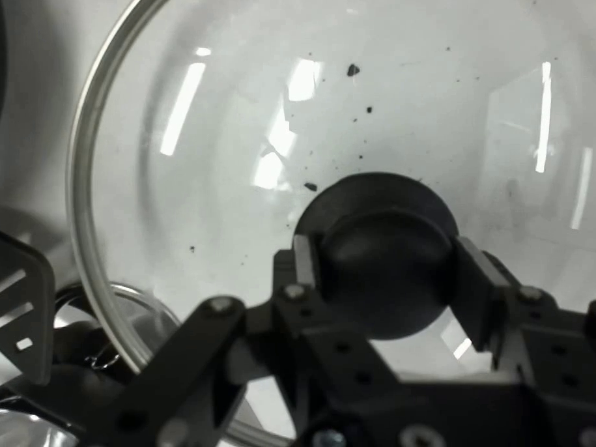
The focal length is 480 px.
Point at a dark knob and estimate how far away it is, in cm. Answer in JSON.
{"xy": [388, 297], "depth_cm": 15.2}
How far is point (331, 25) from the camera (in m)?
0.22
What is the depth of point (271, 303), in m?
0.12
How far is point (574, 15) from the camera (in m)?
0.21
